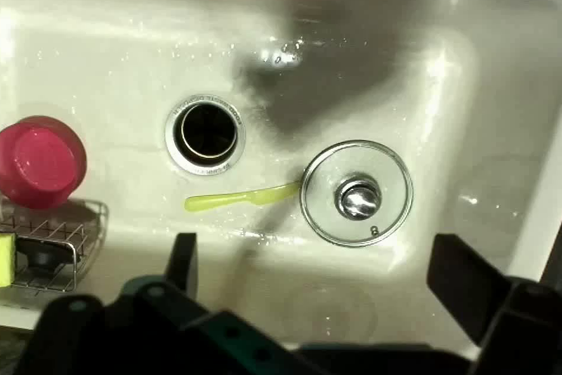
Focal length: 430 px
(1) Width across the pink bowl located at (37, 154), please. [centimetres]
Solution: 12.2 centimetres
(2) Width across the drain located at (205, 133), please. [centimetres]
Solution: 11.1 centimetres
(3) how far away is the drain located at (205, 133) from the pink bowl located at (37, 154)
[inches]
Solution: 9.3 inches
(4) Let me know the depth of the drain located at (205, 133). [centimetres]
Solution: 60.4 centimetres
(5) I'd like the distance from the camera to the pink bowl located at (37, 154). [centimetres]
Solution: 60.5 centimetres
